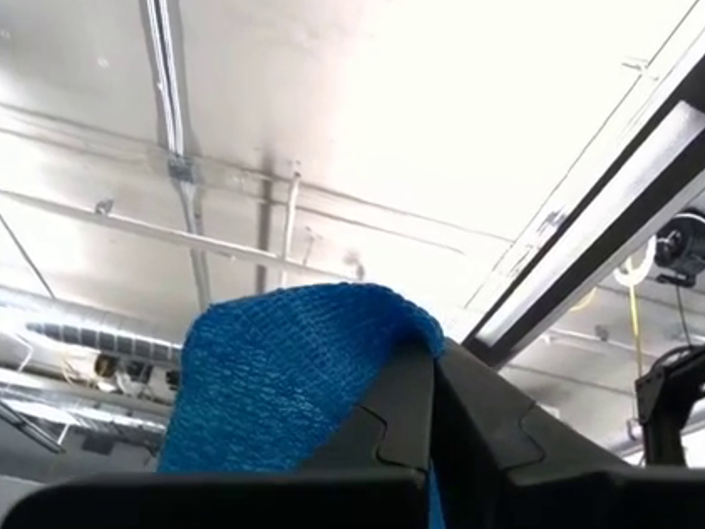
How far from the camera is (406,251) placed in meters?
2.773

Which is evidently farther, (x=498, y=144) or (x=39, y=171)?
(x=39, y=171)

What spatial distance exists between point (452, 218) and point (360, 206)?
1.423ft

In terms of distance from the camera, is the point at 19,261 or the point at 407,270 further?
the point at 19,261

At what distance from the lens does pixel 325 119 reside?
216.9 centimetres

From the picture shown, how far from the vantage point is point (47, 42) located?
2.132 m

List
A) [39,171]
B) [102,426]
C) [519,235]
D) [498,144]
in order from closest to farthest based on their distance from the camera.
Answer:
[498,144] < [519,235] < [39,171] < [102,426]

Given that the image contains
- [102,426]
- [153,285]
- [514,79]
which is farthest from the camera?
[102,426]

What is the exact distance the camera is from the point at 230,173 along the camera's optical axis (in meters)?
2.545

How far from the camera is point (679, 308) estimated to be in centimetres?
254.4

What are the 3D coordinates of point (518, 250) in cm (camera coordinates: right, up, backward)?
(80.0, 6.8, -256.9)

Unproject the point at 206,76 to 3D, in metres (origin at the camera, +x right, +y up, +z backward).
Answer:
(-0.557, 0.725, -2.120)

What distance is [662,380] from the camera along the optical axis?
2.021 ft

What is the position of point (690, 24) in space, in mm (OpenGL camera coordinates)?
(1011, 719, -1554)

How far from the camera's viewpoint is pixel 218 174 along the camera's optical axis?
101.33 inches

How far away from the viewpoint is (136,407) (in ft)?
15.127

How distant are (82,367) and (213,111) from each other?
2.865 m

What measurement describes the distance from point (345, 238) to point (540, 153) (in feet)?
3.556

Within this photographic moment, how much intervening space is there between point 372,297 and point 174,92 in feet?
7.601

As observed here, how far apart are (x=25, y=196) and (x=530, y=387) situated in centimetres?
326.6

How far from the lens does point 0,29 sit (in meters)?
2.125

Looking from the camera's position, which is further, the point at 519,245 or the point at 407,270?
the point at 407,270

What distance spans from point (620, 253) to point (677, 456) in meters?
0.770
